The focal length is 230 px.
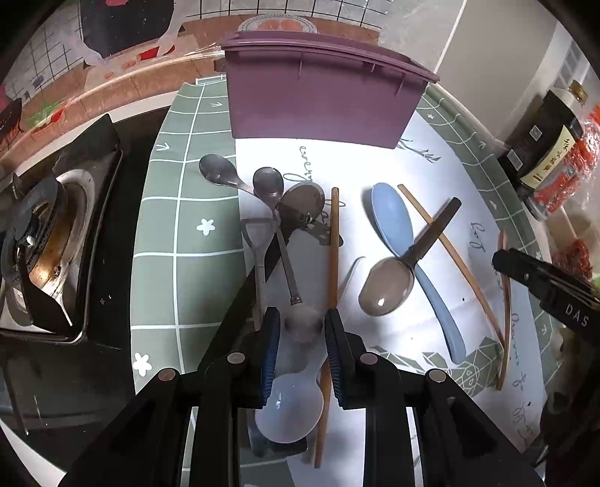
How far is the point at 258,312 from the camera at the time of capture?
0.447ft

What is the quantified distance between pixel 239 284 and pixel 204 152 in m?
0.135

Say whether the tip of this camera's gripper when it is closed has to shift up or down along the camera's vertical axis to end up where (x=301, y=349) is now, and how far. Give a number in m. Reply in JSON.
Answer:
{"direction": "down", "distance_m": 0.023}

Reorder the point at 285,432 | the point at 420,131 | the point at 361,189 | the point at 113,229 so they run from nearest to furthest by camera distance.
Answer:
1. the point at 285,432
2. the point at 113,229
3. the point at 361,189
4. the point at 420,131

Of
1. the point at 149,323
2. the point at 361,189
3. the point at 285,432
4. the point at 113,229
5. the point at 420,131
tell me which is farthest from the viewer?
the point at 420,131

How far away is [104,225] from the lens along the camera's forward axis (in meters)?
0.140

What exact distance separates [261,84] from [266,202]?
0.350ft

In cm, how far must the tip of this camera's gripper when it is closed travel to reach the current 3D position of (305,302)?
1.4

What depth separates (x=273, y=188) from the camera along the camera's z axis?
0.594ft

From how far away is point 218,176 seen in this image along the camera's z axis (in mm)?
178

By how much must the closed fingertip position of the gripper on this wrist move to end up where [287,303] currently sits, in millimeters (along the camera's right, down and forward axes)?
(-8, -3, 12)

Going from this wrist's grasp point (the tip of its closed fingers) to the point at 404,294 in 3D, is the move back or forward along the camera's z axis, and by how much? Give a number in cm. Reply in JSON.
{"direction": "forward", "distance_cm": 2.4}

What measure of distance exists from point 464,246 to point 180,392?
24.4cm

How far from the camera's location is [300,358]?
127mm

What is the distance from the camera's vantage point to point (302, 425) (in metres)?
0.099

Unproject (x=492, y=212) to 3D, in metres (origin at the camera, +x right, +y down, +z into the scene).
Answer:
(0.252, -0.054, 0.223)

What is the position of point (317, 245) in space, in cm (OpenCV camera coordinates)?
(1.2, -0.5, 16.4)

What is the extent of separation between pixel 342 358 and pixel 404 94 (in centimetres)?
22.5

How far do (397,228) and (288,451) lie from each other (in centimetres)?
17.6

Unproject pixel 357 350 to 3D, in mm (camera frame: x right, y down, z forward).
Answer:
(21, 37, 80)

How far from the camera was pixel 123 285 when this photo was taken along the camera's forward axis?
124 mm

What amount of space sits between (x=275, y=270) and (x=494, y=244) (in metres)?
0.247

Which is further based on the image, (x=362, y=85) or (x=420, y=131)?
(x=420, y=131)

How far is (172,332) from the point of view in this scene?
0.389 ft

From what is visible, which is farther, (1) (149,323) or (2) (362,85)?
(2) (362,85)

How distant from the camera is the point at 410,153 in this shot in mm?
236
